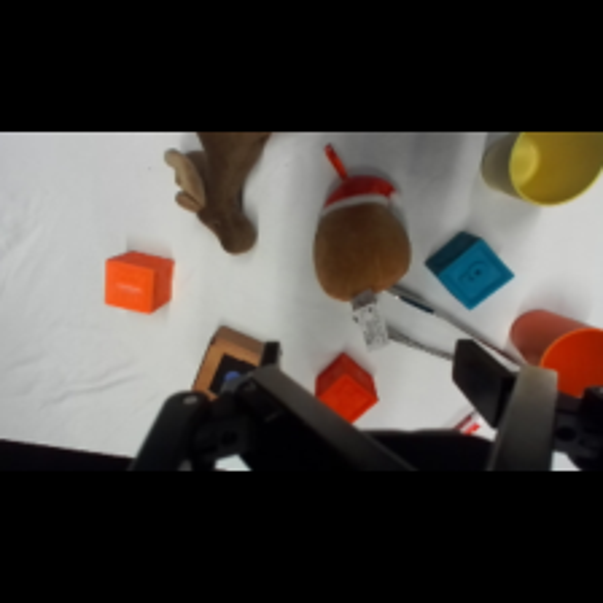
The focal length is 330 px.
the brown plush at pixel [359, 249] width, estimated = 93 millimetres.
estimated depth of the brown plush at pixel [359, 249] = 310 millimetres.
